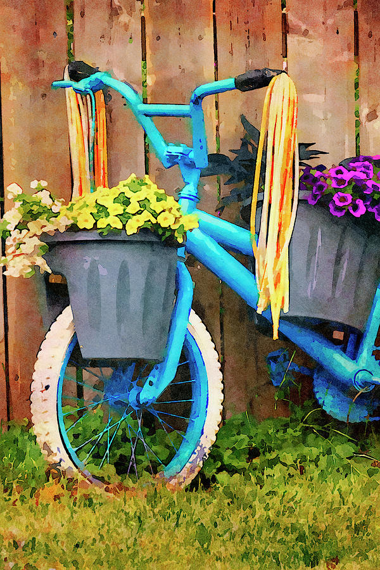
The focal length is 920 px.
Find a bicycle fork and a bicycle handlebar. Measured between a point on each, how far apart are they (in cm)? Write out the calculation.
Bicycle fork: pixel (173, 342), depth ~ 234.4 cm
Bicycle handlebar: pixel (151, 111), depth ~ 238.7 cm
Gap in the image plane ~ 60.0 cm
Depth gap = 238.7 - 234.4 = 4.3 cm
Straight-line distance = sqrt(gap in the image plane**2 + depth gap**2) = sqrt(60.0**2 + 4.3**2) = 60.2 cm
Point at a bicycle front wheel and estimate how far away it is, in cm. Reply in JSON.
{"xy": [116, 422], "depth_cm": 250.8}
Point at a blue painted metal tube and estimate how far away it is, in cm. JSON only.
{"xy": [251, 297], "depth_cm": 241.8}
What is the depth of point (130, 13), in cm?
278.9
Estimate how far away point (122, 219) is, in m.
2.219
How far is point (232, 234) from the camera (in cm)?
240.9
